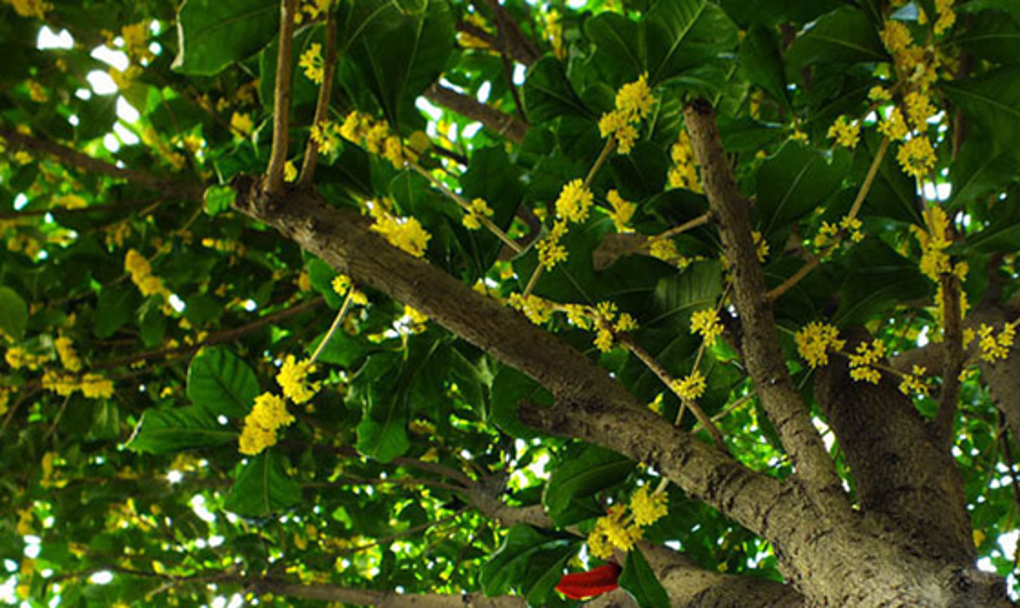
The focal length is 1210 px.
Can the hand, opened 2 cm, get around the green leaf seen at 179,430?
No.

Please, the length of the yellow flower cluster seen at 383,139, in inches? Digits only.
2.8

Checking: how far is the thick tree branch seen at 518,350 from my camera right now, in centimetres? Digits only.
93.4

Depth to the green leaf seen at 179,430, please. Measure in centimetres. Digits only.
110.8

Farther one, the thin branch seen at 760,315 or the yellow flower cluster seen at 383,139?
yellow flower cluster

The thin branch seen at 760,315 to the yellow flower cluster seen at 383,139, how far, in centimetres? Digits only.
37.1

